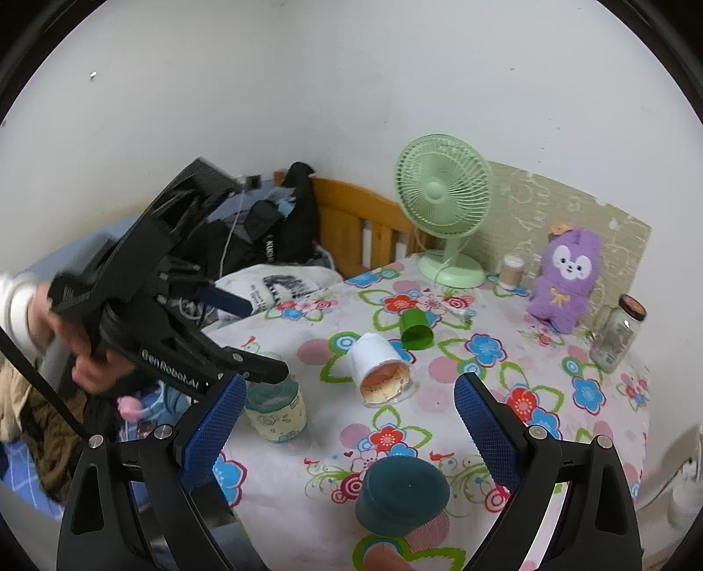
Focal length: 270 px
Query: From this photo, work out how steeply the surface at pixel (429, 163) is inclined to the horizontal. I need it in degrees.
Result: 80
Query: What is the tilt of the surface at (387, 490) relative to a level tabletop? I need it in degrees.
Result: 3
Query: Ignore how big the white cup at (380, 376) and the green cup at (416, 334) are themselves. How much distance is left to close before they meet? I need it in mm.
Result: 54
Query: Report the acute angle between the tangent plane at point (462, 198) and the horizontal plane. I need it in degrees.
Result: 85
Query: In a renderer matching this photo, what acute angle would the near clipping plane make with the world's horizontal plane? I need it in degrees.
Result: 59
